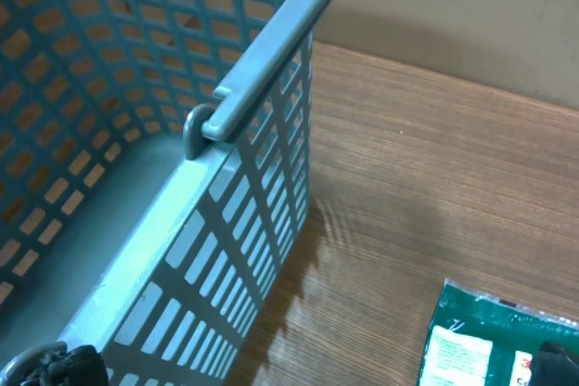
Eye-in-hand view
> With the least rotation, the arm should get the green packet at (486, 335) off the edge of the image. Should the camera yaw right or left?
left
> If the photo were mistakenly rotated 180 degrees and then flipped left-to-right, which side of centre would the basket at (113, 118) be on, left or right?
left
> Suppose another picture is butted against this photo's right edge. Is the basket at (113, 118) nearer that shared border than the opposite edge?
no
